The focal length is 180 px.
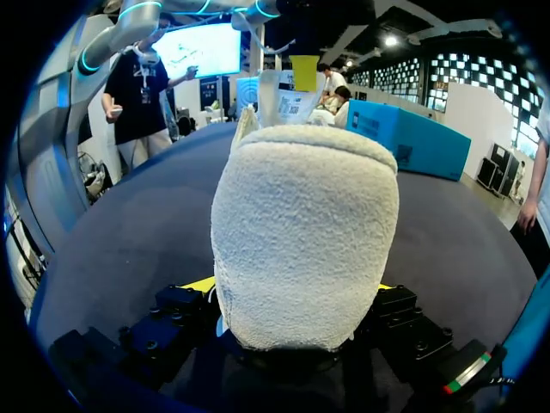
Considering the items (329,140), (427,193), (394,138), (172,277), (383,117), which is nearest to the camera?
(329,140)

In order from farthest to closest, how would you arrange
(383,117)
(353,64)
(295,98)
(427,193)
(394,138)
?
1. (353,64)
2. (383,117)
3. (394,138)
4. (427,193)
5. (295,98)

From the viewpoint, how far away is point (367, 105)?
0.419 metres

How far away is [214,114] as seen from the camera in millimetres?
3638

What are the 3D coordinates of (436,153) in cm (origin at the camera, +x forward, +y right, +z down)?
(31.8, 37.3, -14.4)

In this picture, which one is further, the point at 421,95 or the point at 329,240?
the point at 421,95

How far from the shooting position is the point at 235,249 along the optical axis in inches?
2.28

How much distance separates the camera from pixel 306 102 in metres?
0.158

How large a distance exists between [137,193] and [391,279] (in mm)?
402

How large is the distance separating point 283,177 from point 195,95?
5039 mm

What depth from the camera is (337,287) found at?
55 millimetres

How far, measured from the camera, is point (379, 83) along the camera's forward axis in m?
4.680

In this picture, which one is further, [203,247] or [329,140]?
[203,247]

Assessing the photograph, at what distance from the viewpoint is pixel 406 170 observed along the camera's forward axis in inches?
14.12

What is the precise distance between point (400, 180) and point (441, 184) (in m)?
0.149

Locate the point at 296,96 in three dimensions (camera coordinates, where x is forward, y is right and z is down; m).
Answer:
(0.156, 0.009, -0.115)

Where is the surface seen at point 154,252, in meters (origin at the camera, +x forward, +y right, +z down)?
(0.151, -0.141, 0.043)

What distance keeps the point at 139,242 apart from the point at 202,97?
504.8 centimetres

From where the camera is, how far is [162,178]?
0.961 feet

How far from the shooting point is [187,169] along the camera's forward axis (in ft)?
1.068

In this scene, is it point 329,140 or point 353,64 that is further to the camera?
point 353,64

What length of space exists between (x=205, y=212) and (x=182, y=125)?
329.9cm

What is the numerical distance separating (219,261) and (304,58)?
0.172 m
